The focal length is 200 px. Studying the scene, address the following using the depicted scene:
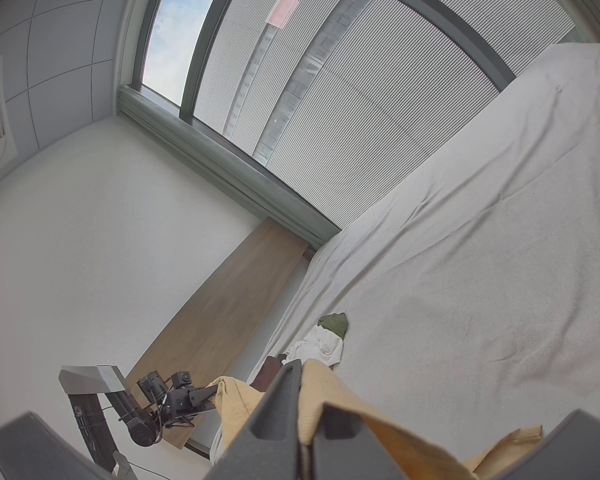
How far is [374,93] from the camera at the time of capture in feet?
2.97

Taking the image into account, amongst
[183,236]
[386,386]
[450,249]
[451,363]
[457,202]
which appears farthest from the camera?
[183,236]

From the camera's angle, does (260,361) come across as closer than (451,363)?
No

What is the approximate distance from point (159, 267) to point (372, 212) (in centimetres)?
124.6

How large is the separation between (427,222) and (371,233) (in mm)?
346

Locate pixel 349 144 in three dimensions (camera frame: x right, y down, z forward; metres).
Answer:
(0.294, -0.577, 1.128)

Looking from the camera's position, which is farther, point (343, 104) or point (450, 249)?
point (343, 104)

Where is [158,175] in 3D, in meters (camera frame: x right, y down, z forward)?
(-1.103, -0.520, 1.335)

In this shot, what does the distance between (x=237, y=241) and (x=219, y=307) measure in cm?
52.2

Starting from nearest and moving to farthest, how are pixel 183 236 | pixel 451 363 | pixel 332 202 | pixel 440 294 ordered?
pixel 451 363 < pixel 440 294 < pixel 183 236 < pixel 332 202

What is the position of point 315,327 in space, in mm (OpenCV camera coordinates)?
(52, 289, 623)

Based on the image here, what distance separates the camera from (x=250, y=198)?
1468 mm

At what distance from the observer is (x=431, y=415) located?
0.17 metres

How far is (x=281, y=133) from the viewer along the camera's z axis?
126.3 centimetres

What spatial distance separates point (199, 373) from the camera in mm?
759

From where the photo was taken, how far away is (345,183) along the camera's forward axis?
1.27m

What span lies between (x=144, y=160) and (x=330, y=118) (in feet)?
4.87

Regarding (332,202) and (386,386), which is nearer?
(386,386)

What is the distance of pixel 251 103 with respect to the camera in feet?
3.96

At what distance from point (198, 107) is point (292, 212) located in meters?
1.19

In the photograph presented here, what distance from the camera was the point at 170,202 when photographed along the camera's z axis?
126.6 cm

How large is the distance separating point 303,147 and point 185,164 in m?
1.02

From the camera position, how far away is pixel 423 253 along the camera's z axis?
43.9cm
